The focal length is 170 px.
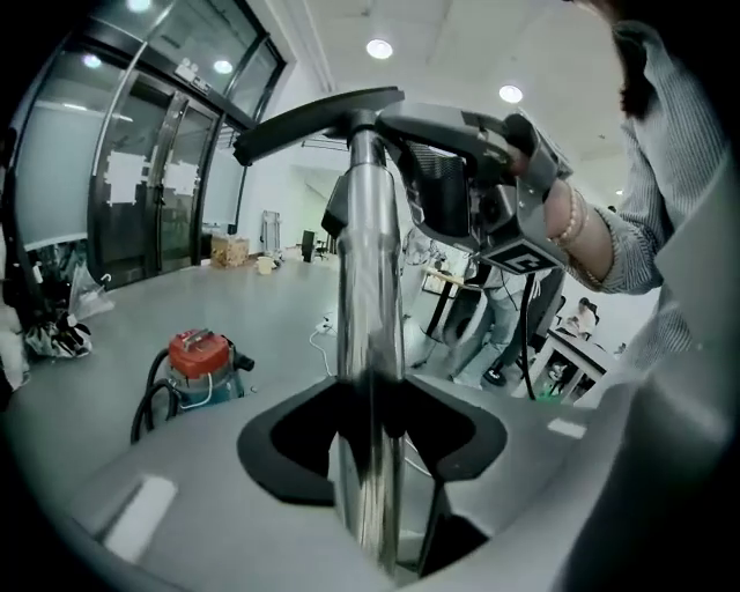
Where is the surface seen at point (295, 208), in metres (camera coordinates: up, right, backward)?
(2.503, -2.152, -4.648)

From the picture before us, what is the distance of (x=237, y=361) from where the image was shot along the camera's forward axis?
0.567 m

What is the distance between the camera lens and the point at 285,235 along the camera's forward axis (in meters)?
4.532

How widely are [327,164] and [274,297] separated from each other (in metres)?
3.474

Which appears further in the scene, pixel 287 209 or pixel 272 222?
pixel 287 209

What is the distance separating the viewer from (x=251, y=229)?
10.244ft

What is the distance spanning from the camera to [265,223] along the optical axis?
11.008ft

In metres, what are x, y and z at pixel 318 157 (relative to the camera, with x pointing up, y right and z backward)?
(3.270, -1.199, -3.505)

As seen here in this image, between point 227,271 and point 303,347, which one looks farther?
point 227,271

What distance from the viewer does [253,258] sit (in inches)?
133.83

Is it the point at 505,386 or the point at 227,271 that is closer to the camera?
the point at 505,386

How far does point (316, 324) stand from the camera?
1.706 meters

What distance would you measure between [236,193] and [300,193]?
227.6 centimetres

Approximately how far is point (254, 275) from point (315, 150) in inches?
132.45

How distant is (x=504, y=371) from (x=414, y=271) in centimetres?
157.7

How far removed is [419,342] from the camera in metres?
1.843

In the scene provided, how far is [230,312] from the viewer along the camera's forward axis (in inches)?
56.86
